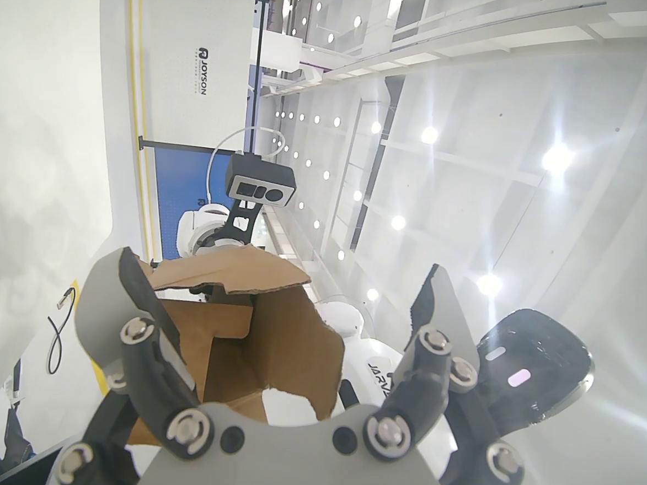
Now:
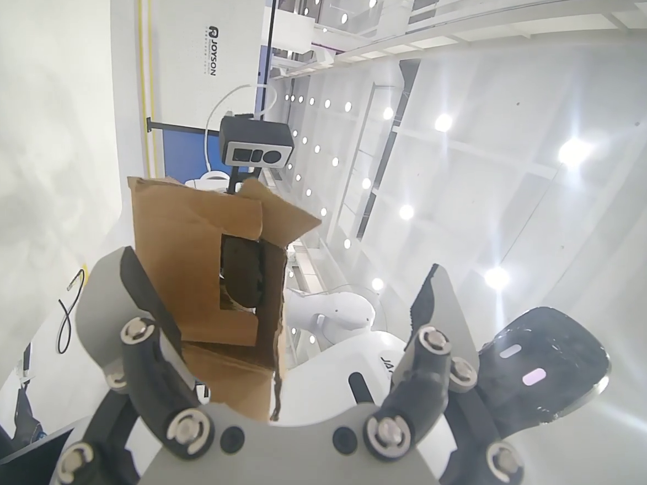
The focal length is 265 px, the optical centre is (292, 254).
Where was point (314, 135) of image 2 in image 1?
[304, 149]
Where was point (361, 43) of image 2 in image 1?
[348, 61]
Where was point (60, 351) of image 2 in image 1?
[50, 371]
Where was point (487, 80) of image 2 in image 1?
[470, 93]
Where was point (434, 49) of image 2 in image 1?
[418, 65]
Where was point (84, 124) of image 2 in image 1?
[74, 144]
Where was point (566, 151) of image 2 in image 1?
[549, 158]
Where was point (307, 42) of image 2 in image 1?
[295, 61]
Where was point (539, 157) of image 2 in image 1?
[523, 165]
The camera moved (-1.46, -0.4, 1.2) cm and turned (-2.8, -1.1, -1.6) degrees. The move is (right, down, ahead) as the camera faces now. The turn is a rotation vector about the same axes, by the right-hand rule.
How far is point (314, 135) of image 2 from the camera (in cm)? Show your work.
Same point in image 1: (304, 149)
Lens distortion: small
With the camera's turn undone = (304, 149) rotated by (2.8, 1.1, 1.6) degrees = (313, 134)
Parallax in x = 313 − 314 = -1 px, too small to triangulate
Depth by eye ≈ 813.3 cm
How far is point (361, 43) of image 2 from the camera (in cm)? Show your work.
Same point in image 1: (348, 61)
Lens distortion: too large to triangulate
Depth by eye ≈ 598.7 cm
